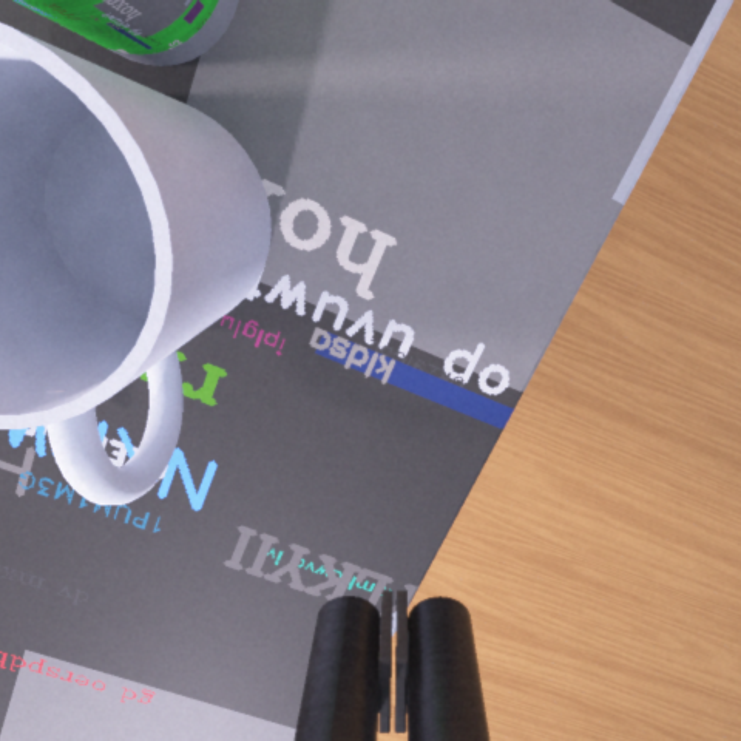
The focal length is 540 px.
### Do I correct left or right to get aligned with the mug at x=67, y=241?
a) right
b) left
b

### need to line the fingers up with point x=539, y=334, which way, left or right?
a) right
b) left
a

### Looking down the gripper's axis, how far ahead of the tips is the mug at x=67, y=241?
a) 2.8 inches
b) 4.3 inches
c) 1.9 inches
b

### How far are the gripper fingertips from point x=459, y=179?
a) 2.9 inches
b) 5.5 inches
b

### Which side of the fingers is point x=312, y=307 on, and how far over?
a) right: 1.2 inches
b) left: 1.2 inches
b

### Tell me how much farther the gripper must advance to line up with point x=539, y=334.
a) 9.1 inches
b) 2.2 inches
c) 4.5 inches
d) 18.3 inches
c

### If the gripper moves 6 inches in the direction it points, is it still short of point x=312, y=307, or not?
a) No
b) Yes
a

